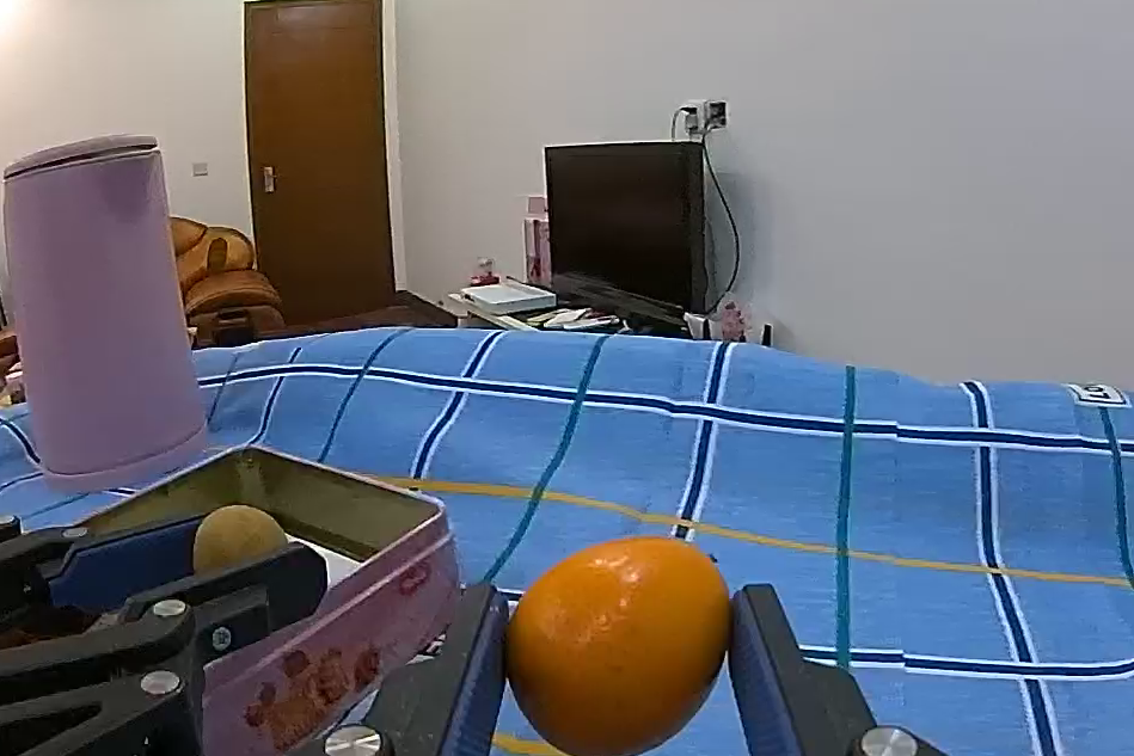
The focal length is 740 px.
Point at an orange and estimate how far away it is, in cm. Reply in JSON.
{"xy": [614, 646], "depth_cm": 10.5}
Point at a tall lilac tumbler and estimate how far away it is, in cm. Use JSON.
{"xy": [116, 398], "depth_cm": 40.1}
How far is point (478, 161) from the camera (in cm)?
317.6
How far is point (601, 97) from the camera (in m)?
2.243
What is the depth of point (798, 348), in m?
1.744
